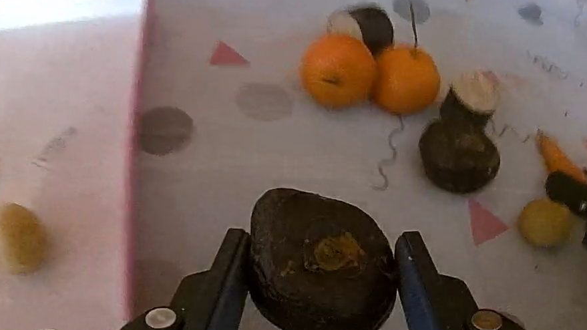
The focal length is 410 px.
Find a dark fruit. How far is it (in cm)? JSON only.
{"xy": [323, 273], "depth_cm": 9.5}
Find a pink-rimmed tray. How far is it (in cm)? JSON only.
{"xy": [8, 92], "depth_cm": 17.7}
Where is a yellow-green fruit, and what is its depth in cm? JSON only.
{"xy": [545, 222], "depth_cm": 18.1}
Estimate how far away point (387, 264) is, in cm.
10.1
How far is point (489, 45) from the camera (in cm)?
30.5
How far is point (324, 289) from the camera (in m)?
0.093
